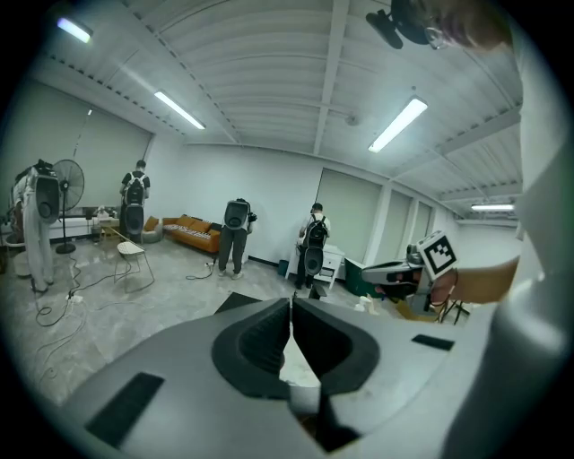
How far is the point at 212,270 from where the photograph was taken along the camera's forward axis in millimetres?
2173

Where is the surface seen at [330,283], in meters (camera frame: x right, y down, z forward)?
(0.894, 1.133, 2.682)

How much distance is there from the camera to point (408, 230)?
2.83 m

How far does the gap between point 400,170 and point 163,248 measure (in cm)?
532.5

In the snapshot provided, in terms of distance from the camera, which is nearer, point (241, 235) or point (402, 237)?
point (241, 235)

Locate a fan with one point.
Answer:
(65, 190)

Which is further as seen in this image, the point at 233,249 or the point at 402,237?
the point at 402,237

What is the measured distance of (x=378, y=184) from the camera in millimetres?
2888

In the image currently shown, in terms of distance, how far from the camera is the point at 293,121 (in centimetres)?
202.8

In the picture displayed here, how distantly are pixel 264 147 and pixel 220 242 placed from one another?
233.8 cm

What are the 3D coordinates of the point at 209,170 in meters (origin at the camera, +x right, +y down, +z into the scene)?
(-2.079, -1.576, 3.122)

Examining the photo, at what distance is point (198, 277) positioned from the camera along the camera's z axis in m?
1.84

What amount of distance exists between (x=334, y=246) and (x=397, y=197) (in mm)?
2149

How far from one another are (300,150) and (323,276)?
2804 millimetres

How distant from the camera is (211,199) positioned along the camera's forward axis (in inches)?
125.01

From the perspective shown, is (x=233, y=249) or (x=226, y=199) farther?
(x=226, y=199)

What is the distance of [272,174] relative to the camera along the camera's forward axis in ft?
9.92

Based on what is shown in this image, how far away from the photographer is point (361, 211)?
3022mm
